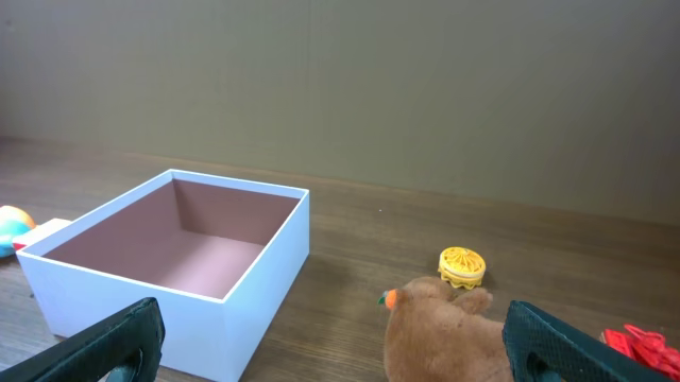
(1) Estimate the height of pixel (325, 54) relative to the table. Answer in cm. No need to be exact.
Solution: 22
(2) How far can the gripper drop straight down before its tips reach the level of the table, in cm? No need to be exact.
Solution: 19
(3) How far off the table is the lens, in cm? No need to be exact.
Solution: 27
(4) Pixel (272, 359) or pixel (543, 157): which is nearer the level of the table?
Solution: pixel (272, 359)
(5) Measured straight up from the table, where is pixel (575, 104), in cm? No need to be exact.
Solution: 17
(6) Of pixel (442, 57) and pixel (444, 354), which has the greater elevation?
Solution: pixel (442, 57)
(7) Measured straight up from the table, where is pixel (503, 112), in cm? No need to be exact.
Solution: 15
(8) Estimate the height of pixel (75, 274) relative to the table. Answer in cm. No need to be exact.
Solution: 9
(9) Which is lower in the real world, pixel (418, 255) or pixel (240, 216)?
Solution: pixel (418, 255)
